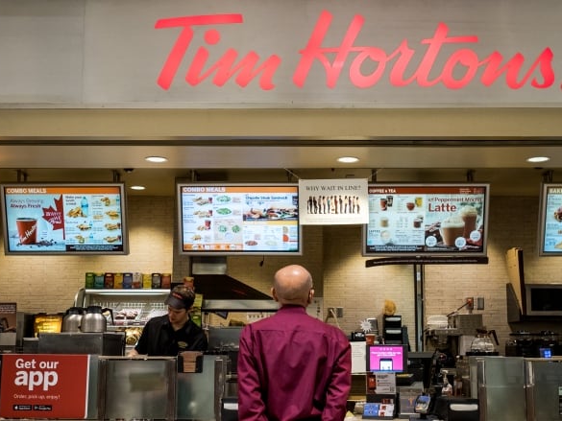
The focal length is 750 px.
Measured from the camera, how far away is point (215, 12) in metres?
5.56

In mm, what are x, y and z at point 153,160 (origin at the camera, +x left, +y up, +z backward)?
(1079, 422, -6394)

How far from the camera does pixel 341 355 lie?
353 cm

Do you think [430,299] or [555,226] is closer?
[555,226]

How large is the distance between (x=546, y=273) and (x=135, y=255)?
228 inches

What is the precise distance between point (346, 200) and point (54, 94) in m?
2.56

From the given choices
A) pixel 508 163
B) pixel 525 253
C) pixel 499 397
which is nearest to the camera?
pixel 499 397

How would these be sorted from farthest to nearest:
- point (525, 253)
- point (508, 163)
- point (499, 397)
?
point (525, 253) → point (508, 163) → point (499, 397)

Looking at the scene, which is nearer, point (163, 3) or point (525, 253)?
point (163, 3)

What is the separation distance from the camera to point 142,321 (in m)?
9.18

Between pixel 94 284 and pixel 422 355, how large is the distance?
4148 mm

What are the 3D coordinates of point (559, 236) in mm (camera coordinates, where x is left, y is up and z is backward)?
(-2506, -233, -6724)

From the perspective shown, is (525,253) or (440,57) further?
(525,253)

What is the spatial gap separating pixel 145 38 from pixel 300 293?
2.79 metres

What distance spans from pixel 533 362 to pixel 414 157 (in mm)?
1926

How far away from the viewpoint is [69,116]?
18.4 feet

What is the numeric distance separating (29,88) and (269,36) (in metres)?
1.80

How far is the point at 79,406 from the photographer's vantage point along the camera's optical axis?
16.6 ft

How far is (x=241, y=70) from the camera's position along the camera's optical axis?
5.49 metres

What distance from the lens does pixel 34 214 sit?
6859mm

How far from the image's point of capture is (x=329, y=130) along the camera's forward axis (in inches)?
217

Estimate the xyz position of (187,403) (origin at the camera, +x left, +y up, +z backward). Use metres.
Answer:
(0.62, -1.28, -5.02)

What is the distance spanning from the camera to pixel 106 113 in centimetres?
561
